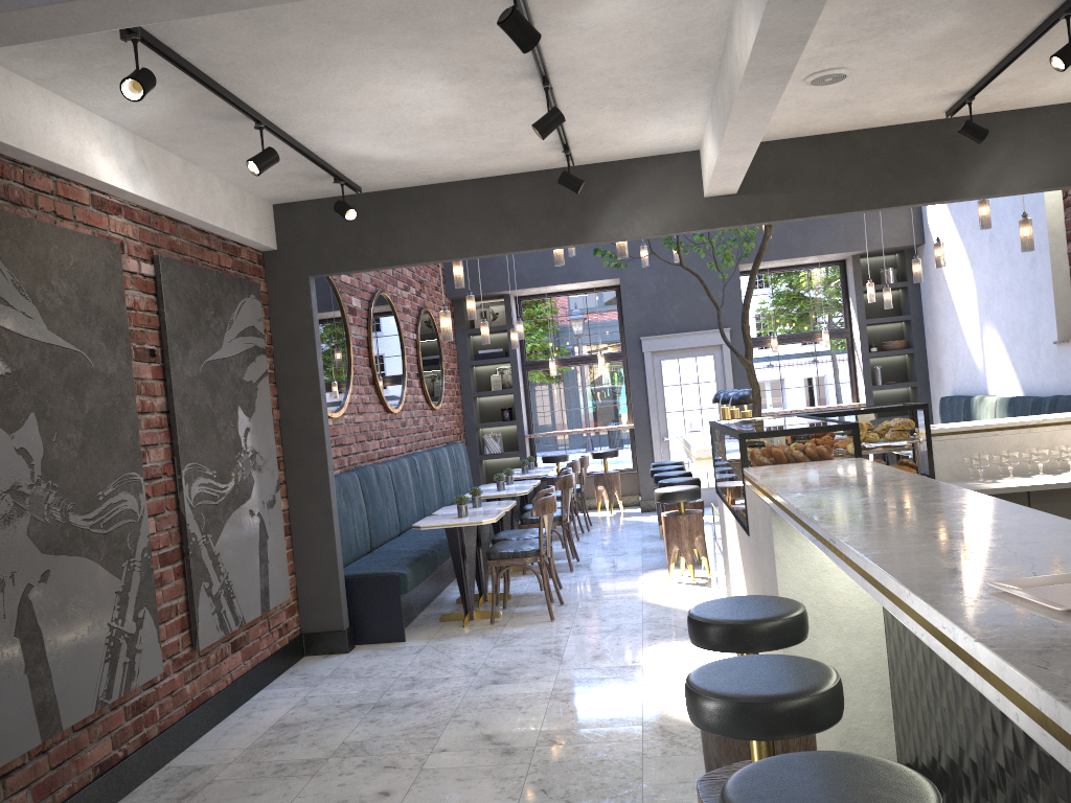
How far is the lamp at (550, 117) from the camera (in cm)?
423.4
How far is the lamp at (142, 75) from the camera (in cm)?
329.4
